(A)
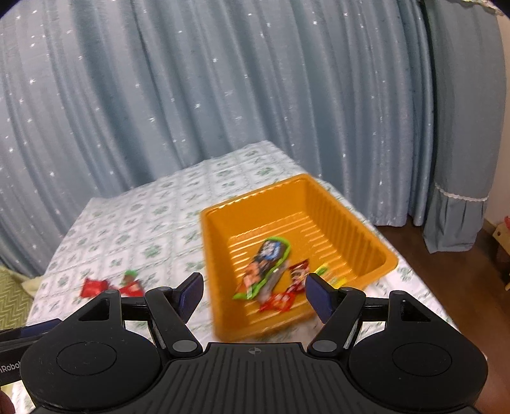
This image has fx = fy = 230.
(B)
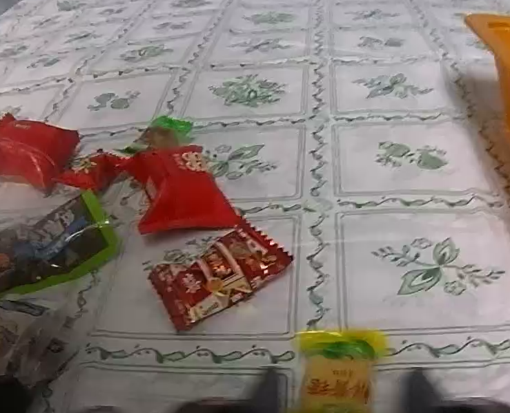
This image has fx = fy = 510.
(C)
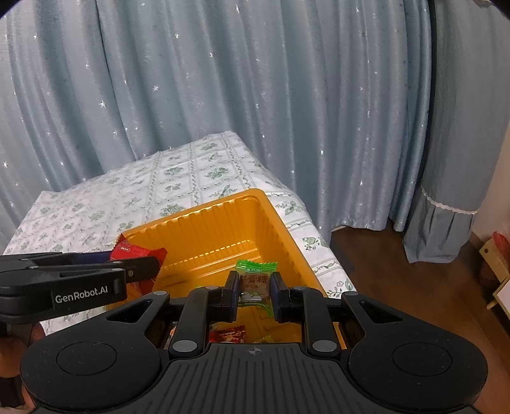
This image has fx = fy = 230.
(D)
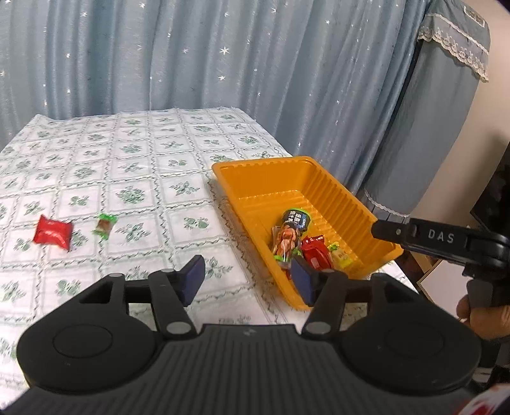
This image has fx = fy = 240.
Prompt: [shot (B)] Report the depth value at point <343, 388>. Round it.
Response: Looks like 15 centimetres.

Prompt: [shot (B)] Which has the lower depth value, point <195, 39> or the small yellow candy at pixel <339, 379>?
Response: The nearer one is the small yellow candy at pixel <339, 379>.

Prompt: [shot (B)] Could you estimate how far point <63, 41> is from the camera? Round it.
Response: It's 52 centimetres away.

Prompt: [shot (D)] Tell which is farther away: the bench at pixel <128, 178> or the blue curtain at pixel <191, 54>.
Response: That's the blue curtain.

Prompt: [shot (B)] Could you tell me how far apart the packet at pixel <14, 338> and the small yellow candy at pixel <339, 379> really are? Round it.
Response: Just about 12 centimetres.

